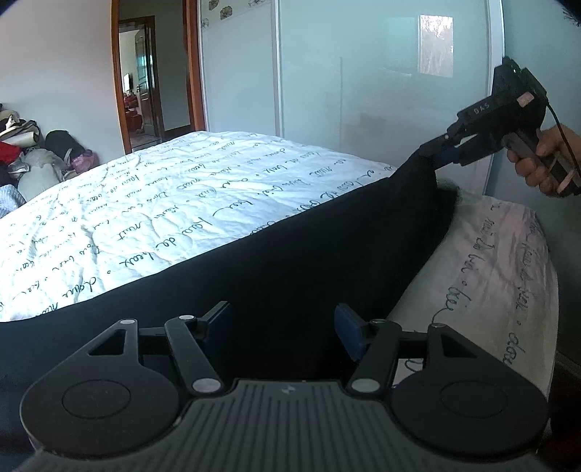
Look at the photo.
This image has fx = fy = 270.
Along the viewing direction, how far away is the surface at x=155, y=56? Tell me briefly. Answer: Estimated at 291.0 centimeters.
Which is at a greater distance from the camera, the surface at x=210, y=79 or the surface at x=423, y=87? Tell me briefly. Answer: The surface at x=210, y=79 is the more distant one.
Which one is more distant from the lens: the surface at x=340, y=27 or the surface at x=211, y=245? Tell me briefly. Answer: The surface at x=340, y=27 lies farther out.
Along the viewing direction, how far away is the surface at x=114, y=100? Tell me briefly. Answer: 182.7 centimeters from the camera.
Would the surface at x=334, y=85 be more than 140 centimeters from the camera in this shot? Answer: Nope.
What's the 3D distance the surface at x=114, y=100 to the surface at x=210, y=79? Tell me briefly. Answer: approx 132.6 centimeters
